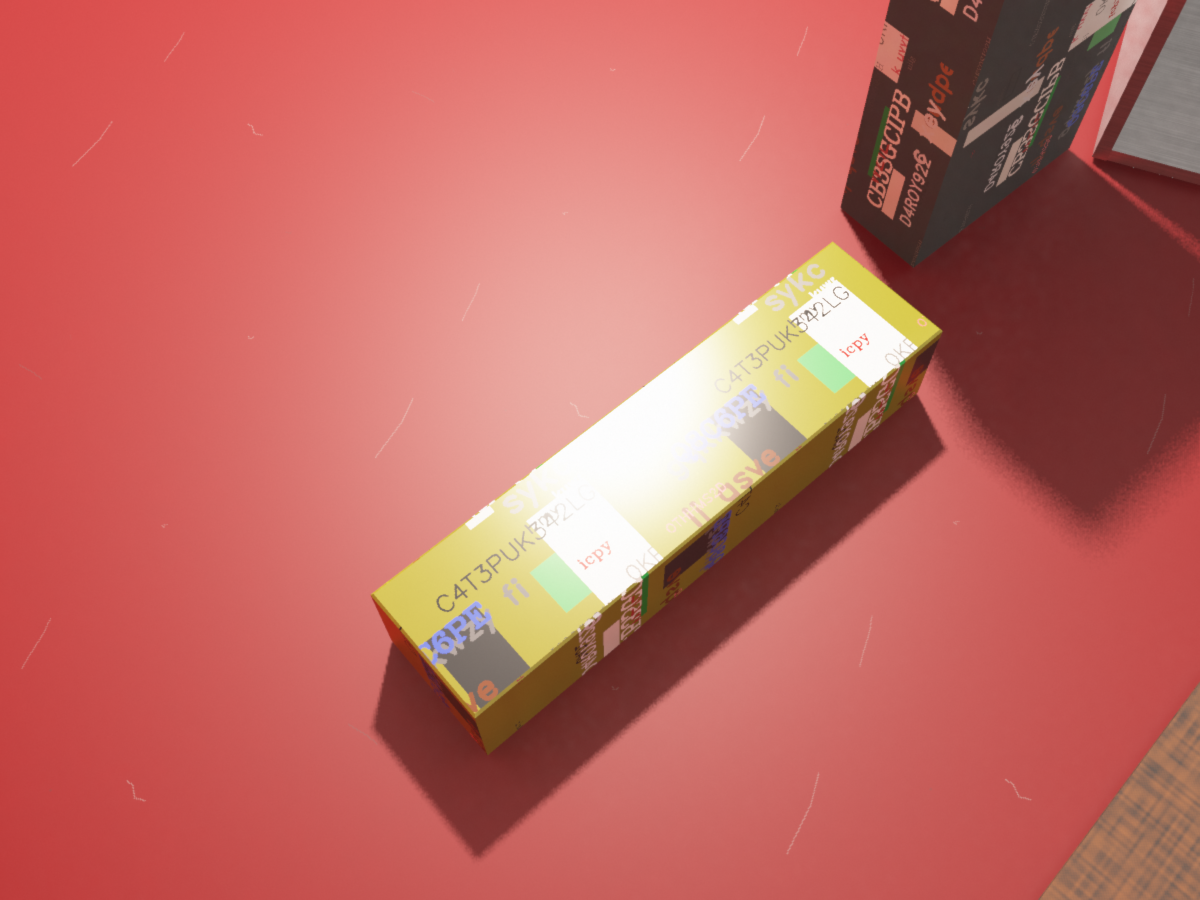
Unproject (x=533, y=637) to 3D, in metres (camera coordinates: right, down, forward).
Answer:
(-0.018, 0.052, 0.345)

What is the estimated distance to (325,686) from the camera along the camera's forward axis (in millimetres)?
380

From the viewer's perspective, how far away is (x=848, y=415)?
385mm

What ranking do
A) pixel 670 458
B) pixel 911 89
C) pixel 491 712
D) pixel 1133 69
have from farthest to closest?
pixel 1133 69, pixel 911 89, pixel 670 458, pixel 491 712

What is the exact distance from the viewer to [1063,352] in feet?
1.425

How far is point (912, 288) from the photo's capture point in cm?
44.8

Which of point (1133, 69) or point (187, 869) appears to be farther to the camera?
point (1133, 69)

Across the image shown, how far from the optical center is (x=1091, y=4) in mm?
391

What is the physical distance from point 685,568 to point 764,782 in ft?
0.219

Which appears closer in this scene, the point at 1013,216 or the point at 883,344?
the point at 883,344

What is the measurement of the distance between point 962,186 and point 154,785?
324 mm

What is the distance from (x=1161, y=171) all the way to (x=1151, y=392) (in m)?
0.097

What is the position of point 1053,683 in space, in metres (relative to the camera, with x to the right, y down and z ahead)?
(0.138, 0.071, 0.377)

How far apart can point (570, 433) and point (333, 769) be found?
0.133 m

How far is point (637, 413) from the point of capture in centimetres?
38.0

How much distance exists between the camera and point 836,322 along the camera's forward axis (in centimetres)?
39.5

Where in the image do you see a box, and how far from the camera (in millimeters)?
(654, 494), 366 millimeters

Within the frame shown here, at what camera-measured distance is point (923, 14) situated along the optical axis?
0.373 meters
